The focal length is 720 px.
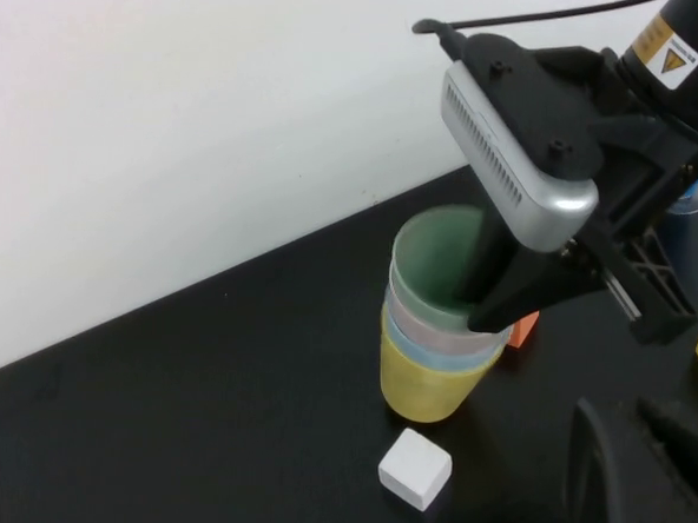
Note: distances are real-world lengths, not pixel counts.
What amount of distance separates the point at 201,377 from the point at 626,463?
1.625 ft

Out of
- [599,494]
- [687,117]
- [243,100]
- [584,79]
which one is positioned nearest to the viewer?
[599,494]

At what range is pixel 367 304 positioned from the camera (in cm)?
58.9

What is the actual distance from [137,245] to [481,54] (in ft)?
1.223

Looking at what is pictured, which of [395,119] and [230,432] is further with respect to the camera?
[395,119]

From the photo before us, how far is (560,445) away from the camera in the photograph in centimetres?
48.0

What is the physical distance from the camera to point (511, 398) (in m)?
0.510

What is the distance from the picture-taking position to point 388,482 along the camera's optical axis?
465 mm

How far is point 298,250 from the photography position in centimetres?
64.5

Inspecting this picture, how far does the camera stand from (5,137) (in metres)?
0.474

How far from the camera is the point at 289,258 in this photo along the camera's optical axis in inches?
25.11

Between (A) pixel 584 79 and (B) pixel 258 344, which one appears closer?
(A) pixel 584 79

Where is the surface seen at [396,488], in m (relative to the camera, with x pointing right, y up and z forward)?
(0.031, -0.146, 0.461)

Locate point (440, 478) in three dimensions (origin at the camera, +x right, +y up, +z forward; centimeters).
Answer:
(5.8, -13.9, 45.9)

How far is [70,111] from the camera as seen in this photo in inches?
19.03

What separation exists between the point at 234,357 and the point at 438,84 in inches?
11.38

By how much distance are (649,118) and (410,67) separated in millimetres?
344

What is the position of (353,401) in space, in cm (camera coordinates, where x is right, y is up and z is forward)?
(0.3, -10.3, 52.5)

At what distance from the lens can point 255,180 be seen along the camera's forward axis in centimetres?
59.3

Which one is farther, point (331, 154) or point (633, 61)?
point (331, 154)

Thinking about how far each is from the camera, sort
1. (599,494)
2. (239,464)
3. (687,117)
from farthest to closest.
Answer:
1. (239,464)
2. (687,117)
3. (599,494)

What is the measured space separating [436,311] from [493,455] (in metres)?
0.162

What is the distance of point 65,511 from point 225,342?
0.543 feet
